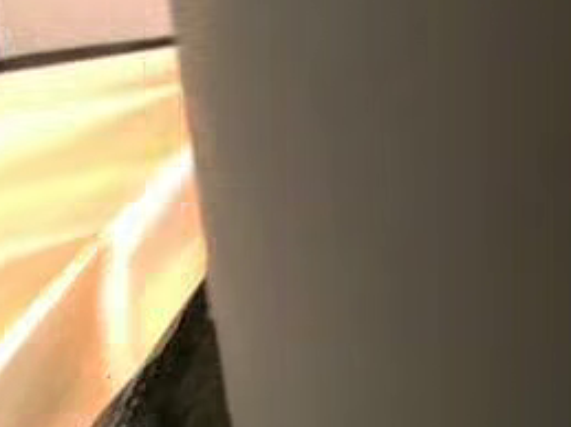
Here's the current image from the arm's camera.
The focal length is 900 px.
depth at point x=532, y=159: 0.05 m.
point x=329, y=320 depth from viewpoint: 0.06 m.
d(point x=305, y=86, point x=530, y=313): 0.02 m.
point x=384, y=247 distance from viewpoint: 0.05 m.
